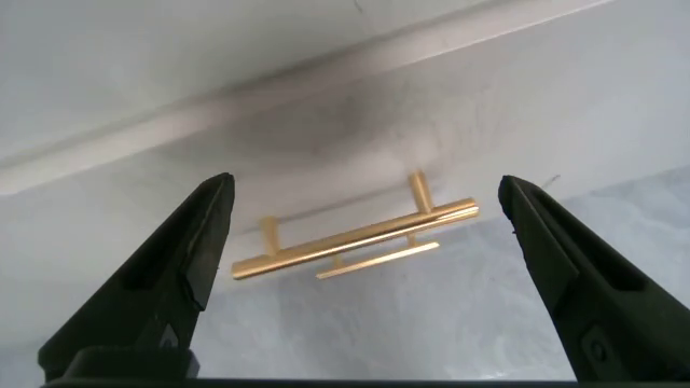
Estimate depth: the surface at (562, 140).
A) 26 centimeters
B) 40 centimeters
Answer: A
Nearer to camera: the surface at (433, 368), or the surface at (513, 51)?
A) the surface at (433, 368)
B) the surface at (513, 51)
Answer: B
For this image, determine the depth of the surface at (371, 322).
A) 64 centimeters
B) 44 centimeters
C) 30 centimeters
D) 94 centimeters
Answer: A
